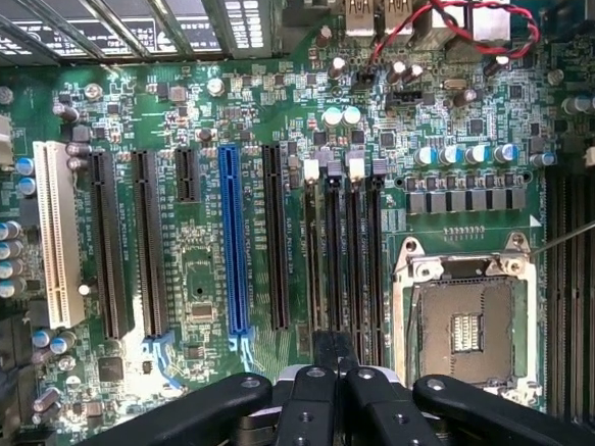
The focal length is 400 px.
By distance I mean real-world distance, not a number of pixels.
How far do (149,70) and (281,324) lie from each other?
139 mm

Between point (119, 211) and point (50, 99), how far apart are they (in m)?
0.063

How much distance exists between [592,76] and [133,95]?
233 millimetres

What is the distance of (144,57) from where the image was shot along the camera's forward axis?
192 mm

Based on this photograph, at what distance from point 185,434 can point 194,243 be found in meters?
0.125

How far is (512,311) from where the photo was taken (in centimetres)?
20.8

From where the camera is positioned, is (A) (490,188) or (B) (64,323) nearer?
(B) (64,323)

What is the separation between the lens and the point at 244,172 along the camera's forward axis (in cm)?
20.0

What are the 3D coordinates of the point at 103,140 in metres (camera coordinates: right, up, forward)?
(-0.095, 0.040, 0.197)

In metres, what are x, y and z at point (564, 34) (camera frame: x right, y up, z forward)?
(0.132, 0.093, 0.198)

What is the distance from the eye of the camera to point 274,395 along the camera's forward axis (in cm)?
10.6

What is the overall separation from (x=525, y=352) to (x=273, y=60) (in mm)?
200

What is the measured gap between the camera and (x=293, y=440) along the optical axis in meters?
0.076

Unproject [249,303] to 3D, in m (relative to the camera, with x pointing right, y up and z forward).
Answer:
(-0.024, -0.041, 0.203)

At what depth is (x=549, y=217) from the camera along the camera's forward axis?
0.680 ft

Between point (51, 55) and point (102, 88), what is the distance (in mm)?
24

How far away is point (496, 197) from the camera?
200 mm

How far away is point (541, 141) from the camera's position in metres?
0.204

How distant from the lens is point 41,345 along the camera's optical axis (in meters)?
0.191

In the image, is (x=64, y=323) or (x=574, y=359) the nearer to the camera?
(x=64, y=323)
